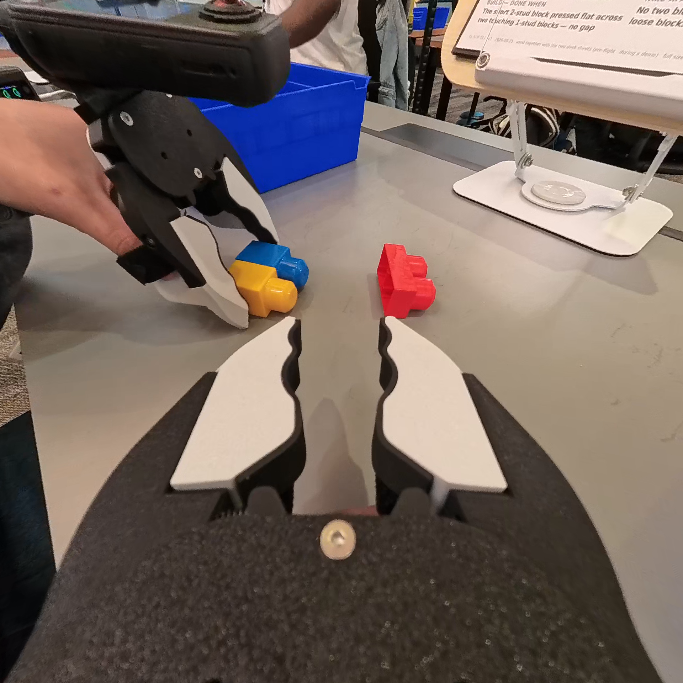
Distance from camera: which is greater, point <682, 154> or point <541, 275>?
point <682, 154>
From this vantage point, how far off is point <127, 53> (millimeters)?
120 mm
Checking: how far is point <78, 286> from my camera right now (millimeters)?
275 mm
